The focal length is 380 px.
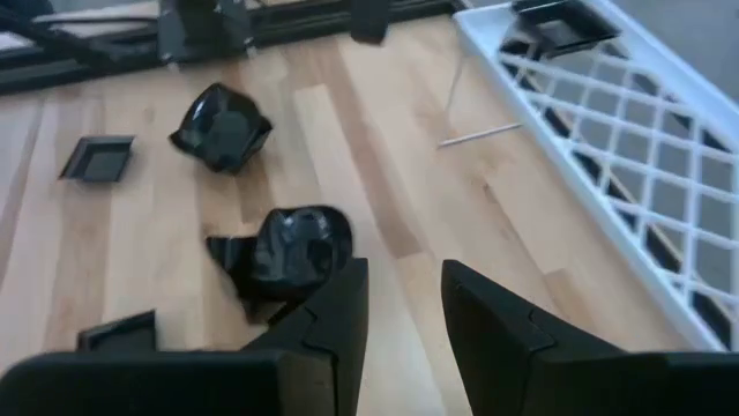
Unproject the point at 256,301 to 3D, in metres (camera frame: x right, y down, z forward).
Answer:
(-0.085, 0.068, 0.279)

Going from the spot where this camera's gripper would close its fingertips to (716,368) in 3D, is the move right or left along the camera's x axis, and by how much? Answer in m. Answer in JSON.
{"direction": "right", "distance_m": 0.022}

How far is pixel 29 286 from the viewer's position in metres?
0.344

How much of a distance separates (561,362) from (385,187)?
1.179 ft

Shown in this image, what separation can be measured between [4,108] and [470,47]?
0.577m

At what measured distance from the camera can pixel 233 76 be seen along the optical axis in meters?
0.510

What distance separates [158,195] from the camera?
0.401 meters

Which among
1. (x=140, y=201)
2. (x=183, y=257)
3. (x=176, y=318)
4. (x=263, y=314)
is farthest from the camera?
(x=140, y=201)

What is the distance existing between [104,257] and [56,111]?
0.249 m

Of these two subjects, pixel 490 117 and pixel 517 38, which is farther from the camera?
pixel 490 117

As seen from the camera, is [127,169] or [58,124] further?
[58,124]

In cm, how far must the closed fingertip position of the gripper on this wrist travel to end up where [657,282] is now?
15.4

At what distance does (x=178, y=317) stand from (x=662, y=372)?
36.4cm

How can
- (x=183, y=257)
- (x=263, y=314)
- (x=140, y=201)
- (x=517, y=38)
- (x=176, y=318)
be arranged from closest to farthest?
1. (x=263, y=314)
2. (x=517, y=38)
3. (x=176, y=318)
4. (x=183, y=257)
5. (x=140, y=201)

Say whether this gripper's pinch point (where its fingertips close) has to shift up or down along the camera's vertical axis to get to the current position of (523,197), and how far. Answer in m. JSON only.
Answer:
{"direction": "up", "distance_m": 0.032}

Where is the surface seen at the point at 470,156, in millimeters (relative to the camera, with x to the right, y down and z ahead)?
(115, -61, 433)

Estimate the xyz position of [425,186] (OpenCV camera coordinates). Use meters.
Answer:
(0.060, -0.025, 0.410)

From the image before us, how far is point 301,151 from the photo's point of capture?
436mm

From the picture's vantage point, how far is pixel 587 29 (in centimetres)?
29.5

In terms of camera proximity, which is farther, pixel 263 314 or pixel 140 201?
pixel 140 201

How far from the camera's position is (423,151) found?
0.437 meters

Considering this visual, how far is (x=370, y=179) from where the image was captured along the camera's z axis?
0.414 meters

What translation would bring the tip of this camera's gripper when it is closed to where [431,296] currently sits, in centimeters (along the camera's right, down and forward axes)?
(4.4, 6.1, 23.2)

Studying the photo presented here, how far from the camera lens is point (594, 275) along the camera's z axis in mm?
353

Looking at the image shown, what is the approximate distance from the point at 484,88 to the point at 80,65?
21.31 inches

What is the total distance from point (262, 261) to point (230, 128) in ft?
0.597

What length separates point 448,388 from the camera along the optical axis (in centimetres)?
29.9
